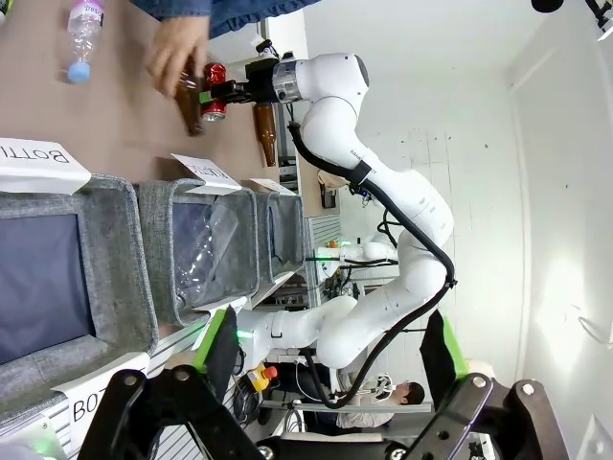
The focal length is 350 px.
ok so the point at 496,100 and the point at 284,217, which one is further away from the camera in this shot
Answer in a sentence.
Comparing the point at 496,100 with the point at 284,217, the object at greater depth is the point at 496,100.
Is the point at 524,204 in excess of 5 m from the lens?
No.
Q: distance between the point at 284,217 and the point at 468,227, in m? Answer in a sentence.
The real-world distance between the point at 284,217 and the point at 468,227 is approximately 2.73 m.
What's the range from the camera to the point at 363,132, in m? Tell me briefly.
The depth of the point at 363,132 is 3.49 m.
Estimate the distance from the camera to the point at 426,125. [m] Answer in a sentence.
The distance between the lens and the point at 426,125 is 3.26 m.
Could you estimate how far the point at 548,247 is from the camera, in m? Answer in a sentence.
The camera is separated from the point at 548,247 by 2.50 m.
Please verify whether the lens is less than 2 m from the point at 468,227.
No.
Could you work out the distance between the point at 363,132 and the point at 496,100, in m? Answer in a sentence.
Measured in 3D, the distance from the point at 363,132 to the point at 496,100 is 1.45 m.
